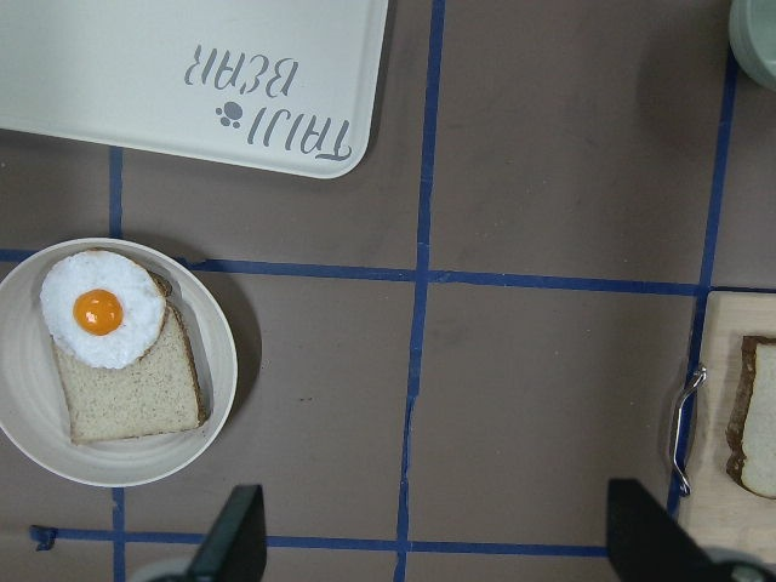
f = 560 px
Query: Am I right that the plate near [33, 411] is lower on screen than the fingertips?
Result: No
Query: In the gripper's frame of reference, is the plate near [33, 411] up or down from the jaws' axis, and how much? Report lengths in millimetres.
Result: down 73
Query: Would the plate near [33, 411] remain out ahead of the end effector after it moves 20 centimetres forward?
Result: Yes
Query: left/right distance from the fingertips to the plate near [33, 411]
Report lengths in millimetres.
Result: left 304
